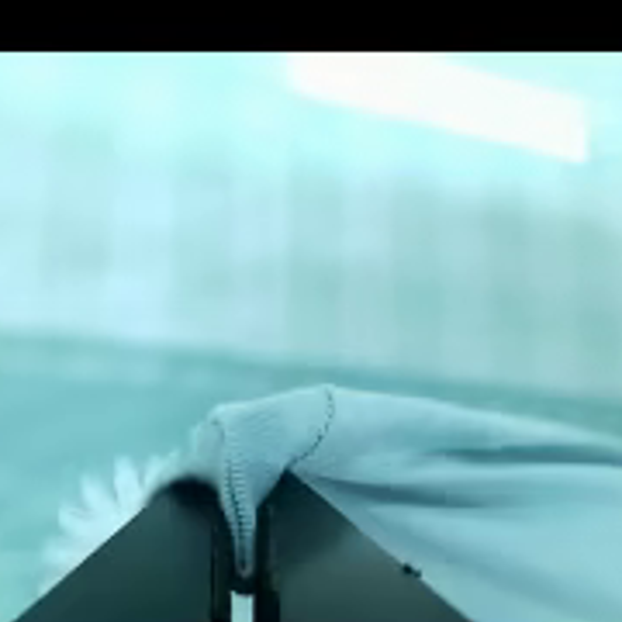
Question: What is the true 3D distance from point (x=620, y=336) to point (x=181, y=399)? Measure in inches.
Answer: Estimated: 13.9 inches.

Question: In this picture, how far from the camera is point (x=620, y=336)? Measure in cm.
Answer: Around 64.9 centimeters.

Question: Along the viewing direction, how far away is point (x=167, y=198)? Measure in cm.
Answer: Roughly 53.0 centimeters from the viewpoint.

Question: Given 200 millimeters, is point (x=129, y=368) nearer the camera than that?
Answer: No.

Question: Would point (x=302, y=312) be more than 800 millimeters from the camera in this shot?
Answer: No.

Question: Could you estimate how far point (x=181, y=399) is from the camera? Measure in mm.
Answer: Somewhere near 483 millimeters.

